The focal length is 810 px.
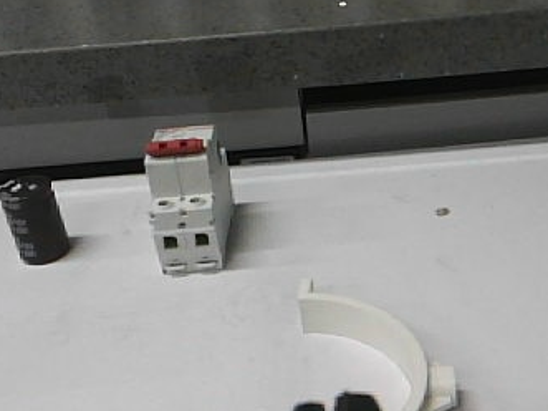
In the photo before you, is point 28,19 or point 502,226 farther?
point 28,19

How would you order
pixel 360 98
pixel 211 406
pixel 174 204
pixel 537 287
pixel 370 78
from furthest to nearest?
1. pixel 360 98
2. pixel 370 78
3. pixel 174 204
4. pixel 537 287
5. pixel 211 406

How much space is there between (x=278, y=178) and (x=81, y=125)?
5.55 inches

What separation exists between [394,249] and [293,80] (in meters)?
0.143

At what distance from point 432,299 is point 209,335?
0.117 metres

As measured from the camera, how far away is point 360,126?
0.571 metres

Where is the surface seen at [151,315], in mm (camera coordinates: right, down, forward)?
(-65, 59, 437)

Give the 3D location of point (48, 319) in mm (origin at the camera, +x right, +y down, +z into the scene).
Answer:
(-121, 61, 447)

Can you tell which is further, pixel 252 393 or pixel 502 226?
pixel 502 226

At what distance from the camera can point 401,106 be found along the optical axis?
562mm

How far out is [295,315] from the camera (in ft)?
1.380

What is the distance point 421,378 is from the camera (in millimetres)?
340

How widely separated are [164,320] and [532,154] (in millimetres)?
274

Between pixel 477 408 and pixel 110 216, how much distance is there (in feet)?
0.943

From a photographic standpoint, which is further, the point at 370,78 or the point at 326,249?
the point at 370,78

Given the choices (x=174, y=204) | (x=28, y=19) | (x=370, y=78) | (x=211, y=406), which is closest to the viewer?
(x=211, y=406)

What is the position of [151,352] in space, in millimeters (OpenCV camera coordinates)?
(-61, 73, 409)

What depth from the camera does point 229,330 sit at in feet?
1.366

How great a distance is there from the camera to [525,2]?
0.521 metres

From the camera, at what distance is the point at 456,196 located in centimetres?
50.7

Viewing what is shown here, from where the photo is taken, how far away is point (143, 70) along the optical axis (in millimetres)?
543

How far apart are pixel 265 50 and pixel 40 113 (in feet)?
0.537

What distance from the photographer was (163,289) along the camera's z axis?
1.500ft
